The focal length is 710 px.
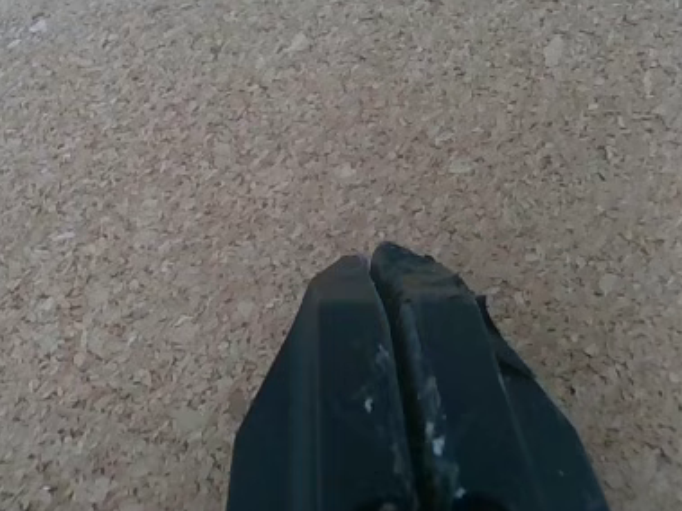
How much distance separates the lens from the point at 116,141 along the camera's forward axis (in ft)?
0.43

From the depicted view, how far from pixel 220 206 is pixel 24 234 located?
0.116ft

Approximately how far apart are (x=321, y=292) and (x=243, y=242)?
1.28 inches

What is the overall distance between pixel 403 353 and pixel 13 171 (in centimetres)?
9.3

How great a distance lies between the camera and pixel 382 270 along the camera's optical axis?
9.4 cm

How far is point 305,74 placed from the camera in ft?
0.44

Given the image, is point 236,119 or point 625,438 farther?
point 236,119

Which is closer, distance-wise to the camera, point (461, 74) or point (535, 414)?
point (535, 414)

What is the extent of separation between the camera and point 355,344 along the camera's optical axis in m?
0.07

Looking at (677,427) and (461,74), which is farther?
(461,74)

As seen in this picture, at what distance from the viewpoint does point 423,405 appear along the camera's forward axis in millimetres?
65

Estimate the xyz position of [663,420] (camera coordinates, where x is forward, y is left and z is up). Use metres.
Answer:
(0.092, -0.041, -0.021)

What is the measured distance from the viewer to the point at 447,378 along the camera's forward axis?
67mm

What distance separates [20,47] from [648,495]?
14.6cm

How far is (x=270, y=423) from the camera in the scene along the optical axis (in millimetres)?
69

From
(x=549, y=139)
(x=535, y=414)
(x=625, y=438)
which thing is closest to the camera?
(x=535, y=414)

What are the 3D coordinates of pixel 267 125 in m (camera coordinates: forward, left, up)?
(0.129, 0.014, 0.024)

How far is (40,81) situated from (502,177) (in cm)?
9.6

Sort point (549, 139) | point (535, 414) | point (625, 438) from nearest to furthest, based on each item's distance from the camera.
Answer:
point (535, 414) < point (625, 438) < point (549, 139)

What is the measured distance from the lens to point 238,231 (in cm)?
11.6

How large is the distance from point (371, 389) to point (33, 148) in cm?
9.8

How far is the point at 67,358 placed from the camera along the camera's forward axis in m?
0.11

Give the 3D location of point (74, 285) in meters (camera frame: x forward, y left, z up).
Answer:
(0.114, 0.044, -0.005)
